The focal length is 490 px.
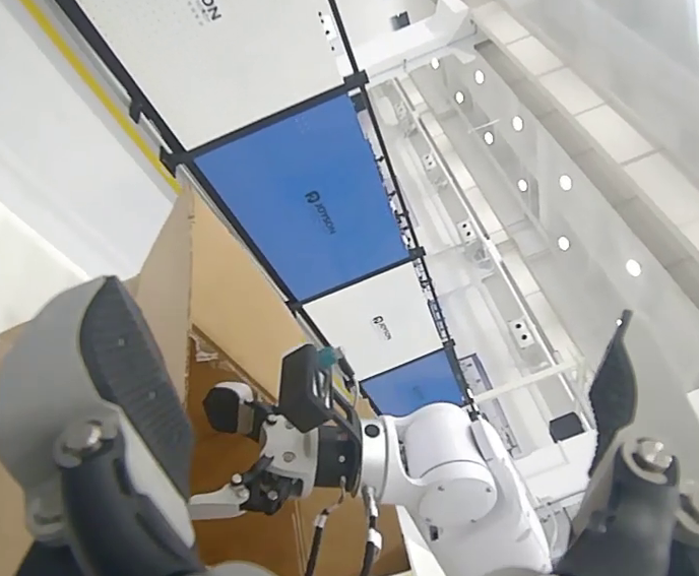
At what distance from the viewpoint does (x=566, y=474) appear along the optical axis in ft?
19.718

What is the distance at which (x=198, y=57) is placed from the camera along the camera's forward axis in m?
2.327

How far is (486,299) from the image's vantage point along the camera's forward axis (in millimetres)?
7090

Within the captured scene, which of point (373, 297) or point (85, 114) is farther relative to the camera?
point (373, 297)

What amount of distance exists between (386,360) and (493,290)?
3.317 m

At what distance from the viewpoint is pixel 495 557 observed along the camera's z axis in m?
0.441

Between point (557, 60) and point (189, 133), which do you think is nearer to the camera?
point (189, 133)

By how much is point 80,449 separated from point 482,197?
27.009 ft

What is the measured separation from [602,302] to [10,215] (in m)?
7.547

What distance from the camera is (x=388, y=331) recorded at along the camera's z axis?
4.235 metres

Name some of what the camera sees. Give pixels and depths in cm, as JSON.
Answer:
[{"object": "box", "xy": [172, 324], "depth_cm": 30.5}]

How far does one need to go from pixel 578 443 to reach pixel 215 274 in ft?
22.061

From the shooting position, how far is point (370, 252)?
11.467ft

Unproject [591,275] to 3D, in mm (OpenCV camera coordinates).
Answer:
(3635, -183, 7083)

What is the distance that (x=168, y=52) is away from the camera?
7.487 ft

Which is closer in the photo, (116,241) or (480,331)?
(116,241)

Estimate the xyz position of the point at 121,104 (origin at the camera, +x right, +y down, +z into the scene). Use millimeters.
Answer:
(-1102, -890, 2370)

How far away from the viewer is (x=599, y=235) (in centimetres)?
661.2
